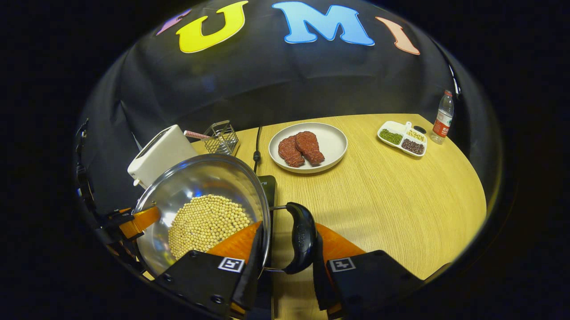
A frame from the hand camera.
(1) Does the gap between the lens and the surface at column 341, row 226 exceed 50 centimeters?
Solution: nope
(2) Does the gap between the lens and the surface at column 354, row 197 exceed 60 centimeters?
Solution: nope
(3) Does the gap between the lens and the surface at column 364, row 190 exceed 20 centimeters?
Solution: yep
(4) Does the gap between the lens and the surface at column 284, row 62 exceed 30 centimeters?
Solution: yep
